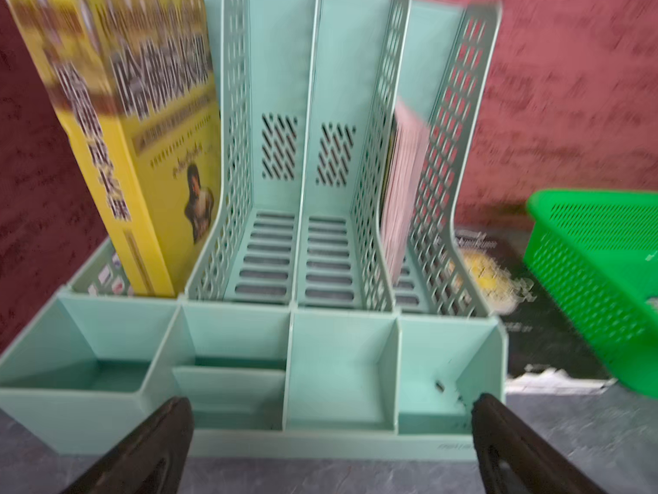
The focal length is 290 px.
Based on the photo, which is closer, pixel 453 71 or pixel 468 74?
pixel 468 74

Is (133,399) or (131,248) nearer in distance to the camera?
(133,399)

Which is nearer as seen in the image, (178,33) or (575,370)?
(178,33)

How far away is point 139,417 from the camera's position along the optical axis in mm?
176

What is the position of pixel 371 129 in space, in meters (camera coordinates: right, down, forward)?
(0.054, -0.140, 0.366)

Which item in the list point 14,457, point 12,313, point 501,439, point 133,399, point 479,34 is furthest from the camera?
point 12,313

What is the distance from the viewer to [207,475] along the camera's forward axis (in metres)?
0.213

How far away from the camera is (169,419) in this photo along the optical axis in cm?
8.5

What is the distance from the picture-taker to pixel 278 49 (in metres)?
0.342

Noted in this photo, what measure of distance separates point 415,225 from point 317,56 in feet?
0.774

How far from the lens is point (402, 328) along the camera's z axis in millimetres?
228

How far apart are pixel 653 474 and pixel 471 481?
0.166 meters

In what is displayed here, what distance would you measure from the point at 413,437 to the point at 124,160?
271 mm

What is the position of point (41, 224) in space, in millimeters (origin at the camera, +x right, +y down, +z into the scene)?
(-327, -25, 331)

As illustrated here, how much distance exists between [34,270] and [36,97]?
0.177m

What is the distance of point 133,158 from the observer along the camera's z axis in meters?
0.202

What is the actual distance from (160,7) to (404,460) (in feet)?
1.244

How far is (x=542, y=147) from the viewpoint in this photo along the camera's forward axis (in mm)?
458

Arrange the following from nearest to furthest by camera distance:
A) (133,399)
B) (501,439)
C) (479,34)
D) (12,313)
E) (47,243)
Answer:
1. (501,439)
2. (133,399)
3. (479,34)
4. (12,313)
5. (47,243)

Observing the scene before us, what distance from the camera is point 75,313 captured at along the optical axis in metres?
0.210

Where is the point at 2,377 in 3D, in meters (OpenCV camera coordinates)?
(-0.185, 0.069, 0.166)

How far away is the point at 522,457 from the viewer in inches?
2.78

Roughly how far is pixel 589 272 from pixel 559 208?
0.139 metres
